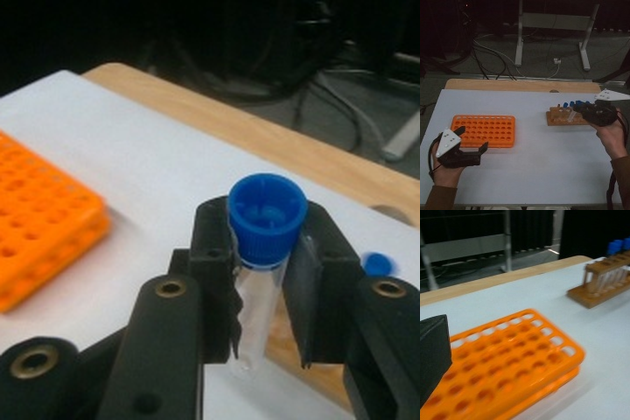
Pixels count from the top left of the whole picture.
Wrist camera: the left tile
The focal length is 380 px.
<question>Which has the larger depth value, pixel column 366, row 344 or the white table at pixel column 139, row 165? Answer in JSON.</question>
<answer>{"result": "white table at pixel column 139, row 165"}</answer>
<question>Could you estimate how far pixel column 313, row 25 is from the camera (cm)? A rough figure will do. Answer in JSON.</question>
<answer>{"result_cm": 168}</answer>
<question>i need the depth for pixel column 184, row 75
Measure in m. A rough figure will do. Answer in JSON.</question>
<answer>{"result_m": 1.65}</answer>
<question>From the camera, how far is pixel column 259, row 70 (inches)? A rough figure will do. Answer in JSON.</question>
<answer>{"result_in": 63}</answer>
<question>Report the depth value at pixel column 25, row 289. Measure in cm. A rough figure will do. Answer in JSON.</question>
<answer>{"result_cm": 31}</answer>
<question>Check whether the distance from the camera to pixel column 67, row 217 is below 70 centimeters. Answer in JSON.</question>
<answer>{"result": true}</answer>
